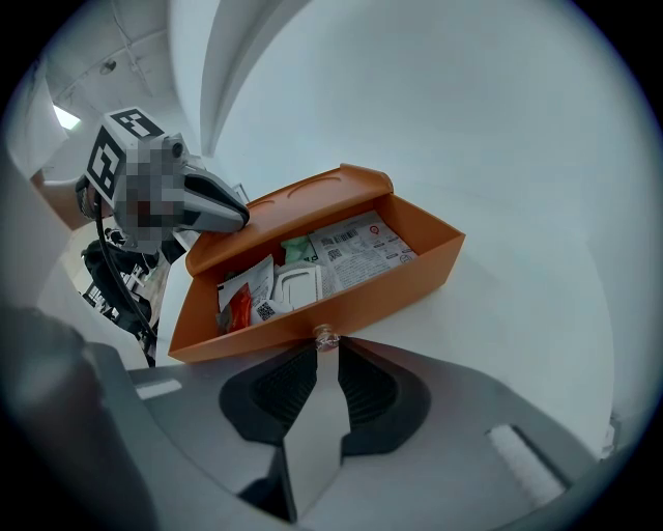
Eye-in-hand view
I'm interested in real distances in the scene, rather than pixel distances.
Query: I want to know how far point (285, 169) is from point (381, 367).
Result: 0.876 m.
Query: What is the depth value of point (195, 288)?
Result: 0.144 m.
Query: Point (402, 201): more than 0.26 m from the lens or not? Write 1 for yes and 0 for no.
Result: 0
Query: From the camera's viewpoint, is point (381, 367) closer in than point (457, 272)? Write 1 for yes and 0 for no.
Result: 1
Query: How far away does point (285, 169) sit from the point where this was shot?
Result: 0.711 m.
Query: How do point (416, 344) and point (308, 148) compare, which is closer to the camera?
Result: Point (416, 344).
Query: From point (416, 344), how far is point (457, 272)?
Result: 0.095 m.
